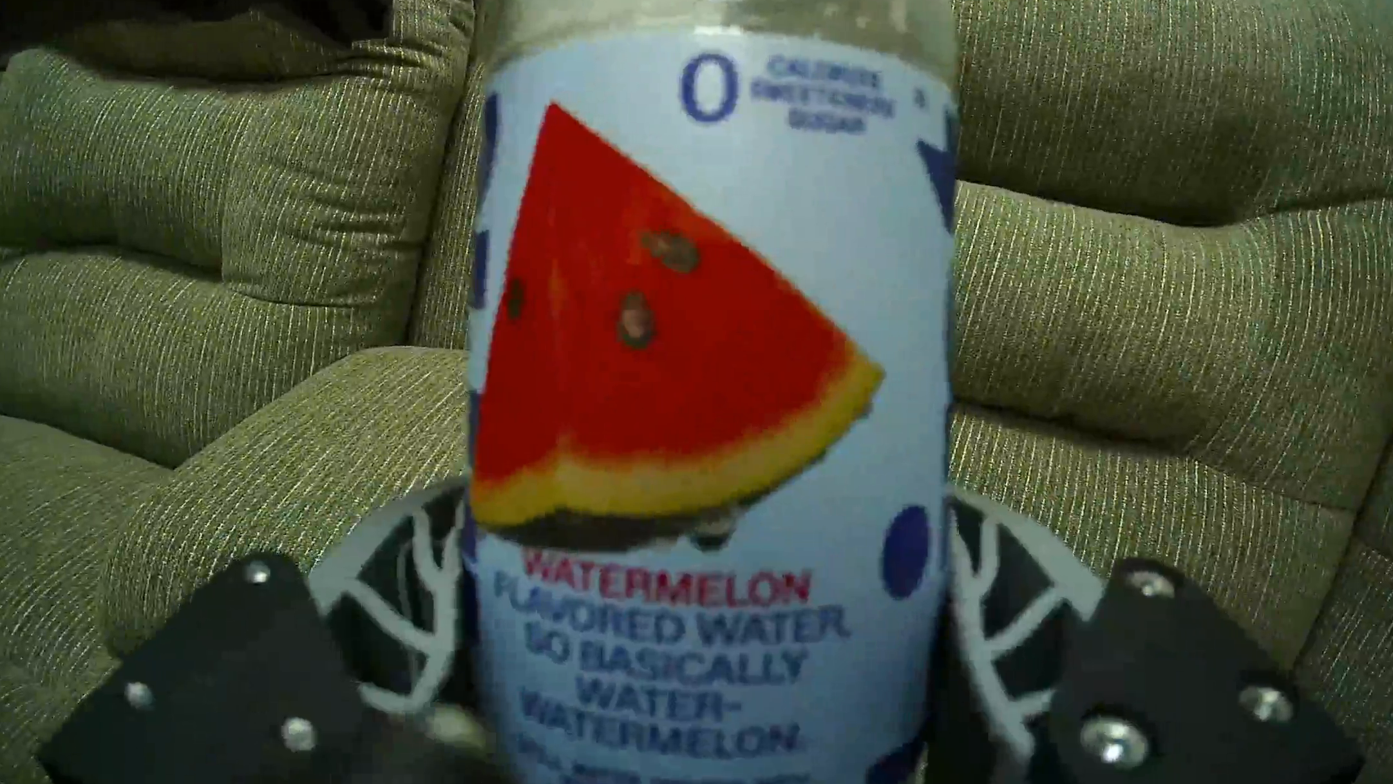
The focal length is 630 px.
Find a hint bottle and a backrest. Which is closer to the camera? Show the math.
Hint bottle: pixel (709, 529), depth ≈ 6.1 cm
Backrest: pixel (205, 196), depth ≈ 55.3 cm
Compare the depths: 6.1 < 55.3
Closer: hint bottle
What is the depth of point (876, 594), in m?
0.066
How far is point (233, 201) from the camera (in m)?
0.553
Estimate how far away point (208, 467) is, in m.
0.334
